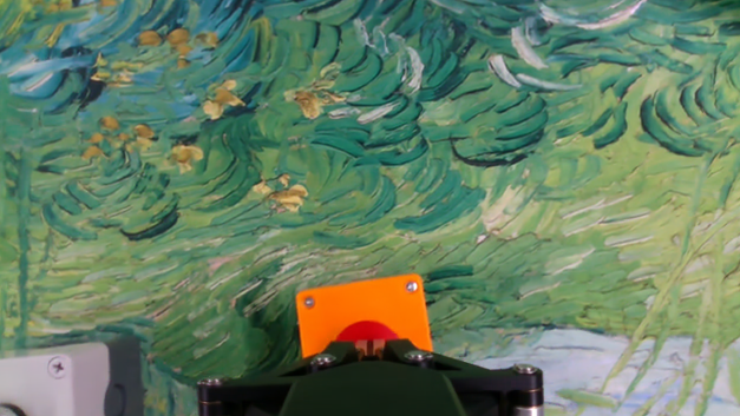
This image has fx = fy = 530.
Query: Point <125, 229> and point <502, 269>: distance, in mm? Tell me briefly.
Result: Point <502, 269> lies at a distance from point <125, 229> of about 261 mm.
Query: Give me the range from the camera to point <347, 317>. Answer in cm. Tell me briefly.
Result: Looking through the camera, point <347, 317> is about 29.8 cm away.
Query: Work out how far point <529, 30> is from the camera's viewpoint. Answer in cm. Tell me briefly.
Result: Point <529, 30> is at a depth of 37.6 cm.
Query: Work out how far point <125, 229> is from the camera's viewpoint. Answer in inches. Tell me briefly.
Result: Point <125, 229> lies at roughly 14.7 in from the camera.
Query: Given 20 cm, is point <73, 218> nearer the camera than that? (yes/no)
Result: No
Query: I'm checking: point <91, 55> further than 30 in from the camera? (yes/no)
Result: No
